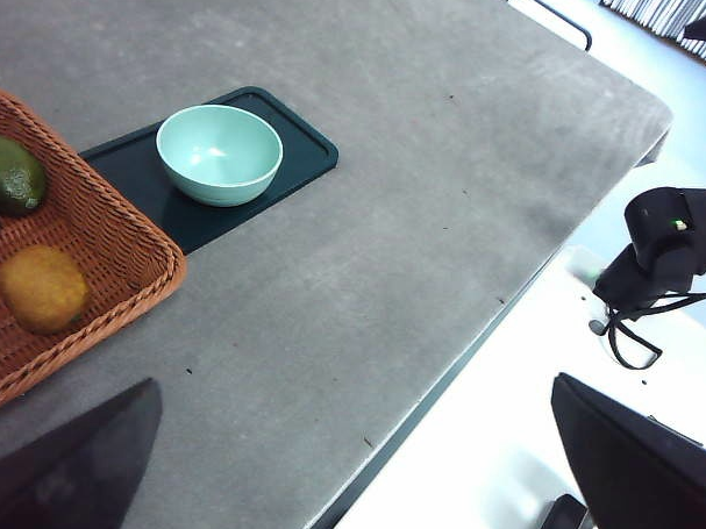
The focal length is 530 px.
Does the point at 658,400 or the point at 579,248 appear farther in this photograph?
the point at 579,248

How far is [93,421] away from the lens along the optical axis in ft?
0.33

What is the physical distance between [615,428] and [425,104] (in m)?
0.71

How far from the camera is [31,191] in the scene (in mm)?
457

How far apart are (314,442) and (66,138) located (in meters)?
0.41

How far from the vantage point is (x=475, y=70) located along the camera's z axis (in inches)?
33.25

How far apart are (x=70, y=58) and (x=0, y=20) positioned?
11.5 cm

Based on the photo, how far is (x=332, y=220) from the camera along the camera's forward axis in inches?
22.76

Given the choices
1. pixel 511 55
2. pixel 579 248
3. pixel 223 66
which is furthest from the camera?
pixel 511 55

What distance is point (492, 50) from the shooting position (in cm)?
89.5

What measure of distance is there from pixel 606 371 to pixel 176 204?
466mm

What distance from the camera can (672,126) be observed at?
884 mm

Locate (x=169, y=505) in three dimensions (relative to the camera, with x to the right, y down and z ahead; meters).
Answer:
(-0.129, 0.170, 0.375)

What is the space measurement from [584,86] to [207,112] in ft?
2.14

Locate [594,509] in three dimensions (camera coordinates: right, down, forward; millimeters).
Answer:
(48, 48, 104)

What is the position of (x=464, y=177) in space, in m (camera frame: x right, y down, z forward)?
(0.143, -0.112, 0.674)

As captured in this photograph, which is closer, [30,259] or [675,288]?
[30,259]

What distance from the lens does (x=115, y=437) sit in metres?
0.10

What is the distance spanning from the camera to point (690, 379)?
1.768 ft

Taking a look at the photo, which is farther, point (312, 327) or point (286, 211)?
point (286, 211)

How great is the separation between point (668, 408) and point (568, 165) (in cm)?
36.0

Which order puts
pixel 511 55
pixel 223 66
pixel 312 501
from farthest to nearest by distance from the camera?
pixel 511 55 → pixel 223 66 → pixel 312 501

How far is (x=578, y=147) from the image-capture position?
0.77 m
